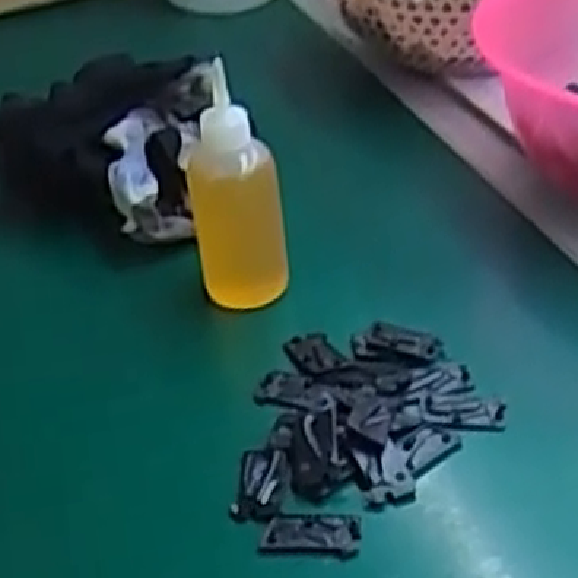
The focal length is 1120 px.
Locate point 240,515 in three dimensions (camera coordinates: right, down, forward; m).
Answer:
(-0.017, 0.081, 0.400)

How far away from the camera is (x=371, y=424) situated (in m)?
0.418

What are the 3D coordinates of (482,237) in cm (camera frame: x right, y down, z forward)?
(10.2, -2.7, 59.0)

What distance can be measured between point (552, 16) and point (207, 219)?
21.5 centimetres

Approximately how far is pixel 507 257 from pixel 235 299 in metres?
0.159

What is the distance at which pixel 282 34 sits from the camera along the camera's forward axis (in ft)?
2.533

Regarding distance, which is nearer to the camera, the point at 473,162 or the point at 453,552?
the point at 453,552

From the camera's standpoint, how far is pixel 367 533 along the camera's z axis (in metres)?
0.388

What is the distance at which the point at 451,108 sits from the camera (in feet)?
2.081

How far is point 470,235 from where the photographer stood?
58.8cm

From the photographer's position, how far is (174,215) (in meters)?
0.539

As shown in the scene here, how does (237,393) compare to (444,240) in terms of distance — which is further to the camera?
(444,240)

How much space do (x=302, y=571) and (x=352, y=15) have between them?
0.344 meters

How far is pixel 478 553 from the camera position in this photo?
37.5cm

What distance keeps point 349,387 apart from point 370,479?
5.1cm

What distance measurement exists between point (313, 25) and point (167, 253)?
27.1 cm

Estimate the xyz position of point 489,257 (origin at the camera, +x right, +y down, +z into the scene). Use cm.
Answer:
(10.4, -1.6, 58.0)

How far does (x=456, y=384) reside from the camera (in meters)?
0.441

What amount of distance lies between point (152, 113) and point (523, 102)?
0.630 feet

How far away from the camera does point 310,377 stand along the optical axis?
45.4 centimetres

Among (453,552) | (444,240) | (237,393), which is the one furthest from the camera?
(444,240)

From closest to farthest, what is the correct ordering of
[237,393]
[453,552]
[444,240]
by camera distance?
[453,552] → [237,393] → [444,240]
